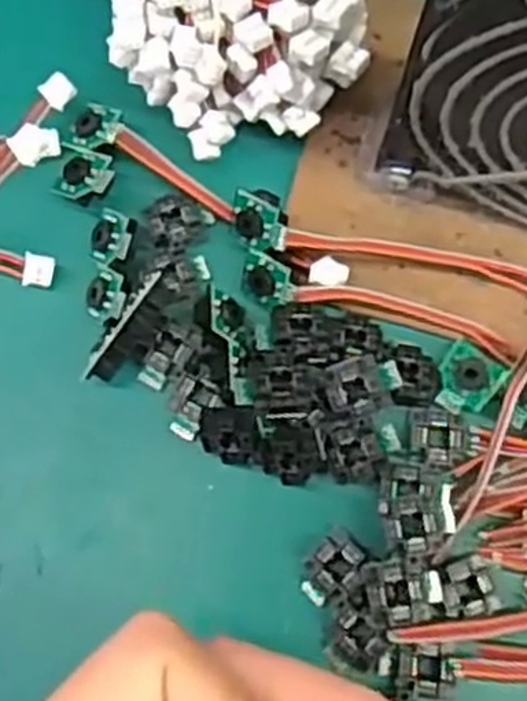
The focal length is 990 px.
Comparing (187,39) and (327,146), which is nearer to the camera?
(187,39)

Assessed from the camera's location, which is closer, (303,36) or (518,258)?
(303,36)

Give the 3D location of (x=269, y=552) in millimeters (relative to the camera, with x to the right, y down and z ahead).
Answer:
(1, 50, 256)

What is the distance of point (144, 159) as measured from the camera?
0.27 meters

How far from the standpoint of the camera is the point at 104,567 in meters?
0.25

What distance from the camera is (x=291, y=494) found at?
0.846 ft

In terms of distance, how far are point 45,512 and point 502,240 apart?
0.14m

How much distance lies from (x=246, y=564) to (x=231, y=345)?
0.181ft

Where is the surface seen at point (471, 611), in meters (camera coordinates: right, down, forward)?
(0.050, 0.062, 0.247)

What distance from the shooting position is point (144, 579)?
25.1 centimetres

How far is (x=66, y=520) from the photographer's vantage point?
256mm

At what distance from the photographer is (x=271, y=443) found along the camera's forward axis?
0.25 metres

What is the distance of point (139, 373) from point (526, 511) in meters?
0.10

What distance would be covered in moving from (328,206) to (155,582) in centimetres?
10.8

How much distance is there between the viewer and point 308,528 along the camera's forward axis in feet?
0.84

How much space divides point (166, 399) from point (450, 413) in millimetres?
74

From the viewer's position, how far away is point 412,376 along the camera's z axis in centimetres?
25.9

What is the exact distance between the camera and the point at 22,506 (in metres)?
0.26

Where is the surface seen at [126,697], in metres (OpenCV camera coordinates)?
(-0.021, 0.053, 0.157)
